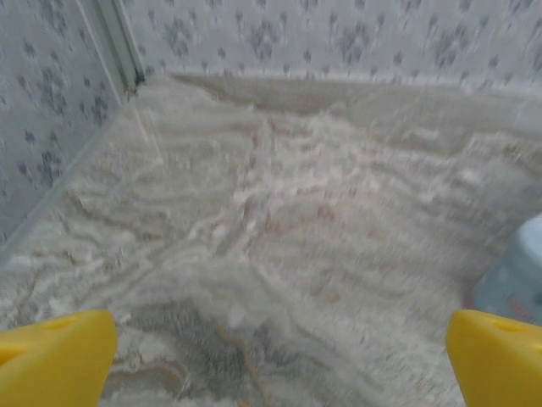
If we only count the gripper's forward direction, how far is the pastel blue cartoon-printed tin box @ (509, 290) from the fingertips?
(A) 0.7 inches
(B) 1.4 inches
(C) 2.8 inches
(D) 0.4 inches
(C)
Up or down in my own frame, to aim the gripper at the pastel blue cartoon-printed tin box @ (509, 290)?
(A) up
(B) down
(B)
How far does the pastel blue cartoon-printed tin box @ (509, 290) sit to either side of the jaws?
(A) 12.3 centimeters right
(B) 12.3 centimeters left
(A)
